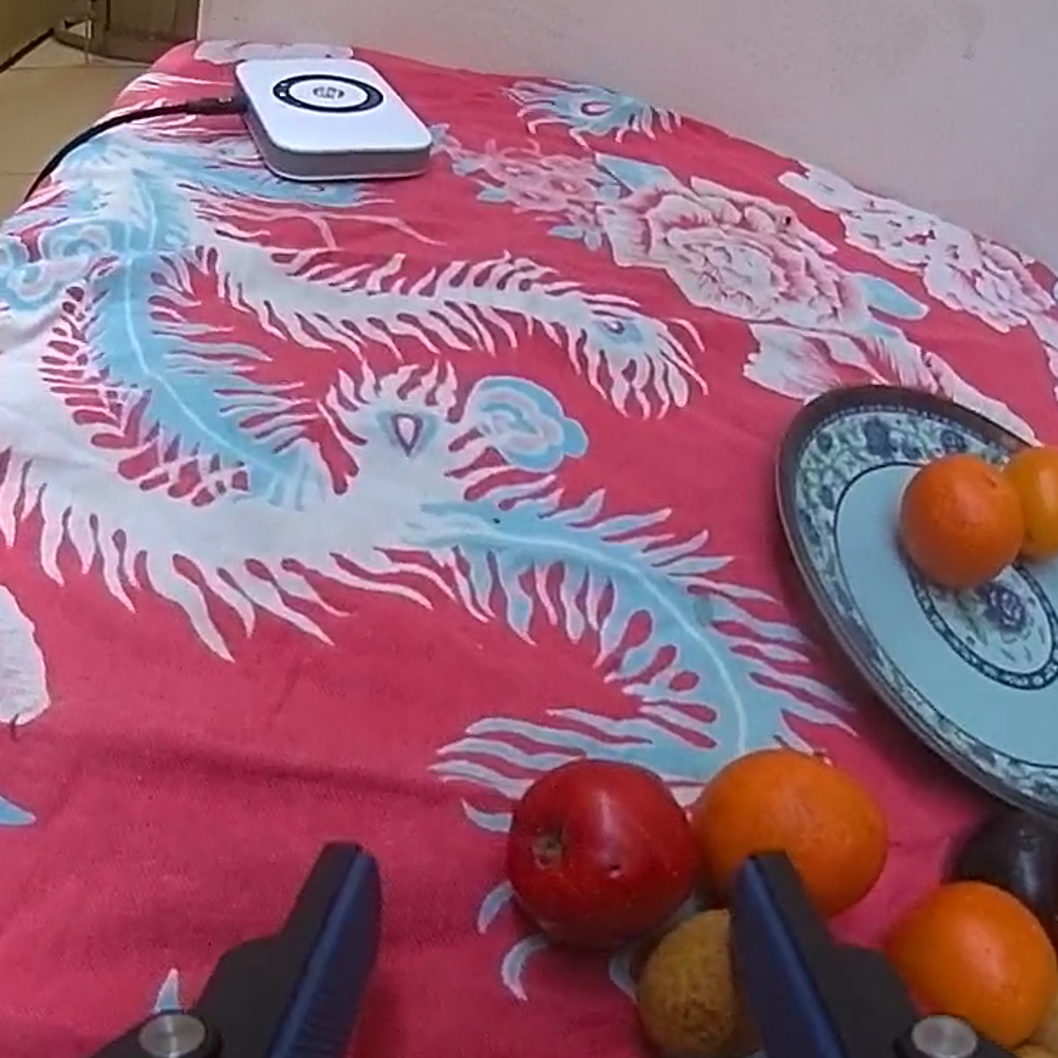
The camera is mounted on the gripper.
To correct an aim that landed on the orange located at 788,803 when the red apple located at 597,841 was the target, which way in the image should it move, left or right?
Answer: Left
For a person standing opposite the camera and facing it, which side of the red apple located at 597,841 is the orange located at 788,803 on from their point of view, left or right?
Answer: Left
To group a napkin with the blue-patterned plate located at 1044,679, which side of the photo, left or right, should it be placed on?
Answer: Right
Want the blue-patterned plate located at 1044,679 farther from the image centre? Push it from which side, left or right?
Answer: Left
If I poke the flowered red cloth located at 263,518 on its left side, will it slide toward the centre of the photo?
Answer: Yes
